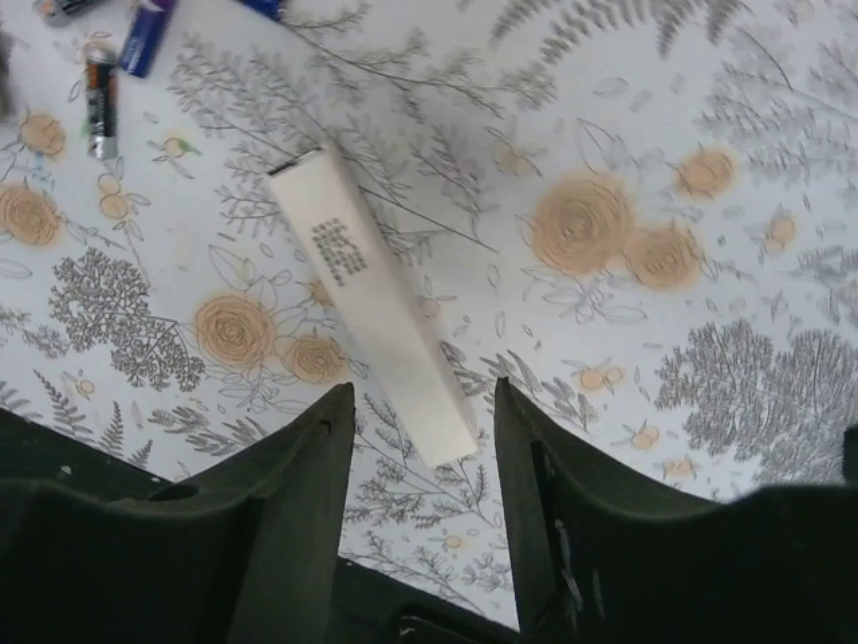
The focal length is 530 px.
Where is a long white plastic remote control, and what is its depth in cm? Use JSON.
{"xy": [314, 188], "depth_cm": 20.6}
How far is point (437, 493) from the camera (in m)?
0.296
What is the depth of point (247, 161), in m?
0.227
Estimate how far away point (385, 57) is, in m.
0.209
